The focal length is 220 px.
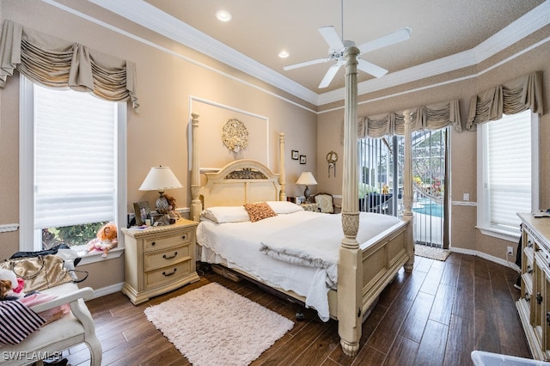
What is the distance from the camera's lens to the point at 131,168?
258cm

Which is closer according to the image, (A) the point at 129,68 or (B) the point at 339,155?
(A) the point at 129,68

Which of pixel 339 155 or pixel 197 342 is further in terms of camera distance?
pixel 339 155

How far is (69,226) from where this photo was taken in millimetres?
2289

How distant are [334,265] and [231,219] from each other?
1.62 metres

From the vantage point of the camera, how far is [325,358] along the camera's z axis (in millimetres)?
1585

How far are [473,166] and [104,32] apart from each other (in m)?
5.35

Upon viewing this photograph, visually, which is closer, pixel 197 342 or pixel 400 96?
pixel 197 342

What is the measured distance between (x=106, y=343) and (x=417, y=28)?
4.75 metres

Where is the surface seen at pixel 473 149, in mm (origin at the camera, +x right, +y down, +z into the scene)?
(3213, -534, 3609)

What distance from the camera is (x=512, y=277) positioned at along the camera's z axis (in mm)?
2791

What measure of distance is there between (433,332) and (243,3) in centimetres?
375

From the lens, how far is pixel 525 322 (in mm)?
1870

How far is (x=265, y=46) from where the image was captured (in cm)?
340

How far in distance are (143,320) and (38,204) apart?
56.9 inches

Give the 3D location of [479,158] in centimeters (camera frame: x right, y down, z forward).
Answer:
(322, -39, 353)

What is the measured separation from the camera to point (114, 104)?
252cm

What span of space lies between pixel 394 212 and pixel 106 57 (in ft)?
17.0

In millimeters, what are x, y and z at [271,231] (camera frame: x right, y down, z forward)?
(-34, 542, 2494)

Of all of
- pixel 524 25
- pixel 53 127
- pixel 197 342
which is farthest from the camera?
pixel 524 25

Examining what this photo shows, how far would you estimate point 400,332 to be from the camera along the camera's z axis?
1.86 metres

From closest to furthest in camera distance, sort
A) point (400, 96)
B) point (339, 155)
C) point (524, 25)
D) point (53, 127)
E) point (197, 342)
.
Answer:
point (197, 342) < point (53, 127) < point (524, 25) < point (400, 96) < point (339, 155)

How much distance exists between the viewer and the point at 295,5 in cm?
257
